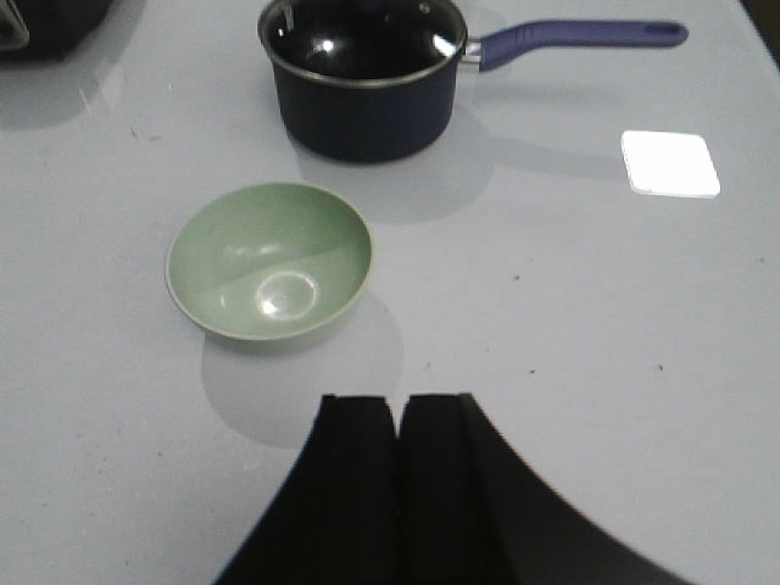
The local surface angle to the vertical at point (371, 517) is 48°.
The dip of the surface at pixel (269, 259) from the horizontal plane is 2°.
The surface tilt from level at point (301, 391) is 0°.
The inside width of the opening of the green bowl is 132 millimetres.
